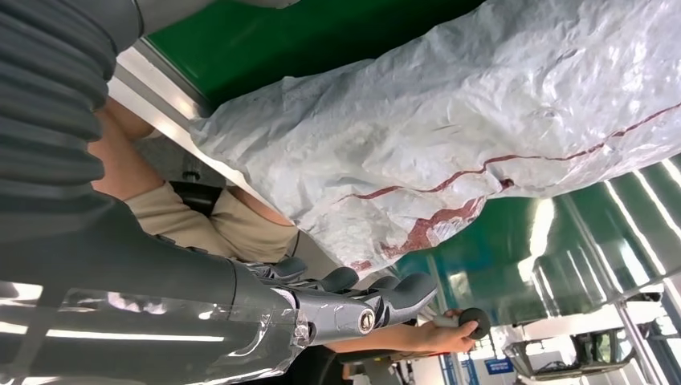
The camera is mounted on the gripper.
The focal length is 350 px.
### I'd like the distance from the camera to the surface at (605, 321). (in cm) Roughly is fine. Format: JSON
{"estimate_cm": 281}

